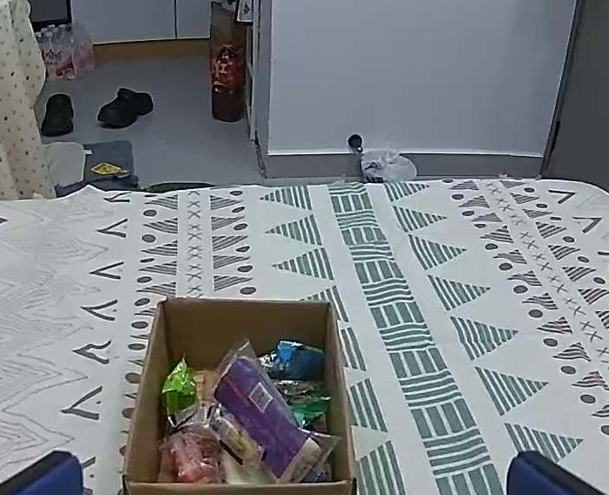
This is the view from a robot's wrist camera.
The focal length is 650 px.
What is the distance between the camera and pixel 371,128? No need to be exact.

roughly 1.9m

What is the distance between the camera and the patterned bedspread located at 567,331? No need to be exact.

roughly 0.7m

What is the distance between the camera and pixel 115,478? No need to be exact.

roughly 0.5m

What is the distance between the camera and pixel 574,23? No need to be exact.

roughly 1.8m

What is the distance between the camera and pixel 340,172? No need to be exact.

roughly 1.9m

What is the distance between the camera and pixel 524,199? No need to be exact.

roughly 0.9m

Tell me the distance from the viewpoint to pixel 135,139. No need to be exact.

roughly 2.1m

Depth estimate for pixel 458,170, please. No need to be exact.

roughly 2.0m

